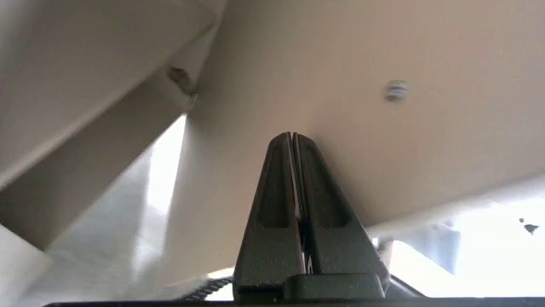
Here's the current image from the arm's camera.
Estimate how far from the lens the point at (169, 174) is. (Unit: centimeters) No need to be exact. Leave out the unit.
73
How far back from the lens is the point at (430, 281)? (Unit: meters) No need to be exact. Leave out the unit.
0.41
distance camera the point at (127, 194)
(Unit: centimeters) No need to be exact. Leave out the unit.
66
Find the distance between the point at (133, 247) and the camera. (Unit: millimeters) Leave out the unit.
623
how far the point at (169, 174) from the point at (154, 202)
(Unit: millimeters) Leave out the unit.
83
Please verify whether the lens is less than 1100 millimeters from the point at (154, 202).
yes
